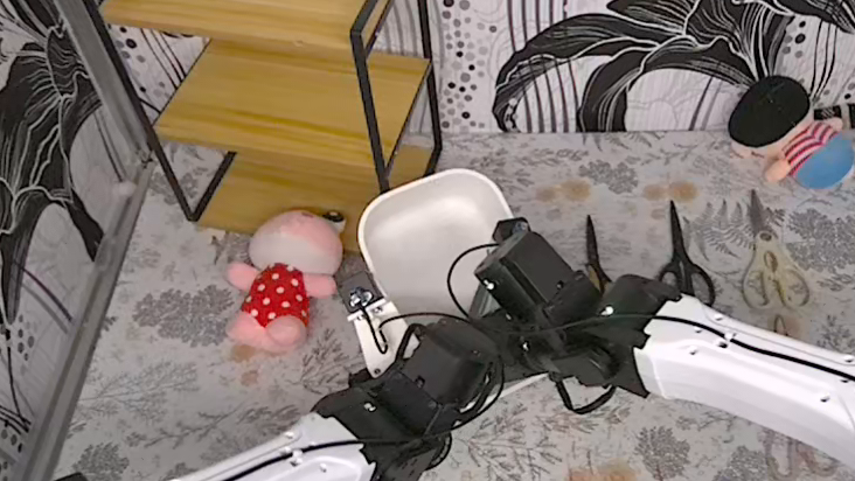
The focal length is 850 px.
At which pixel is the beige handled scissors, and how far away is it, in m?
(766, 279), 1.067 m
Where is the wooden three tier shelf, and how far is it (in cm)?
(265, 70), 106.8 cm
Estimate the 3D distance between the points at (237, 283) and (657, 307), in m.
0.580
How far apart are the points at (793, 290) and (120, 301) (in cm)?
84.1
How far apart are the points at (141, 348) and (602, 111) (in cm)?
69.6
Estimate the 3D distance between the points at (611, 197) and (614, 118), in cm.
14.8
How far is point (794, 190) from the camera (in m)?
1.173
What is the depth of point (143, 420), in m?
0.961
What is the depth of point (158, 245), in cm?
112.0
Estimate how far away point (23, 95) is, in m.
1.000
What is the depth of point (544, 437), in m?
0.945
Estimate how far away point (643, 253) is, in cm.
110.9
